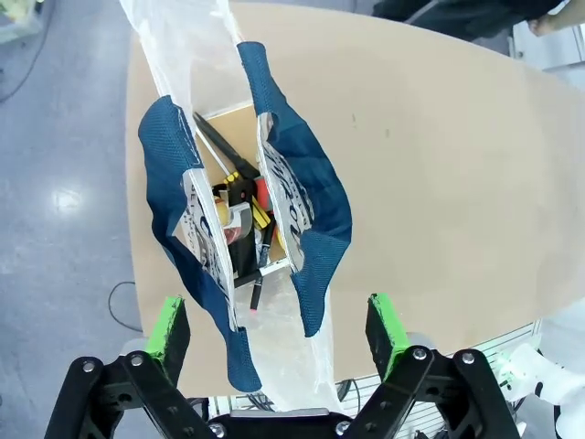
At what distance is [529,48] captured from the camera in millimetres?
1187

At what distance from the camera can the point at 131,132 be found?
371mm

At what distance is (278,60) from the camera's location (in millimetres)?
417

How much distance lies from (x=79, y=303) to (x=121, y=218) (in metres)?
0.432

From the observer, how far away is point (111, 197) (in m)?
1.176

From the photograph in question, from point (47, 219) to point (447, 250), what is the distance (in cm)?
144.6

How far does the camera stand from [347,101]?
1.465ft

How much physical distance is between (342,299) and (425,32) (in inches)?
18.32

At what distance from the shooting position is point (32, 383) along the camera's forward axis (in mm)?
1157

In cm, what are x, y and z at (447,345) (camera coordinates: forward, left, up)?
(54.4, -27.5, -20.4)

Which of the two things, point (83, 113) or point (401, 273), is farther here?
point (83, 113)

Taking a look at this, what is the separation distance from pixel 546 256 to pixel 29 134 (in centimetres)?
184.1

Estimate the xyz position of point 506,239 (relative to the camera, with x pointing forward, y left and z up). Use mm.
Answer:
(547, -399, -8)

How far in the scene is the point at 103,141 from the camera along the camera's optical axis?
1138 millimetres

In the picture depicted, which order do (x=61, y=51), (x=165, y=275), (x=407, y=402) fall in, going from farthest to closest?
(x=61, y=51)
(x=165, y=275)
(x=407, y=402)

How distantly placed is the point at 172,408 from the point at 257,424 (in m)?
0.023

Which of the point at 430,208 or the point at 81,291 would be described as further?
the point at 81,291

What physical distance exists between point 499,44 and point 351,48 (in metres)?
1.590

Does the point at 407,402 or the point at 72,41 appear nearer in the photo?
the point at 407,402

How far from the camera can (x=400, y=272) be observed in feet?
1.639

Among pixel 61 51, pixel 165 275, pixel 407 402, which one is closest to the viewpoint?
pixel 407 402

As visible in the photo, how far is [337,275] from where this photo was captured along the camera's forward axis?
476mm

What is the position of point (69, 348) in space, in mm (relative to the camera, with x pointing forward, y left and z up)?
(1198, 1051, -524)
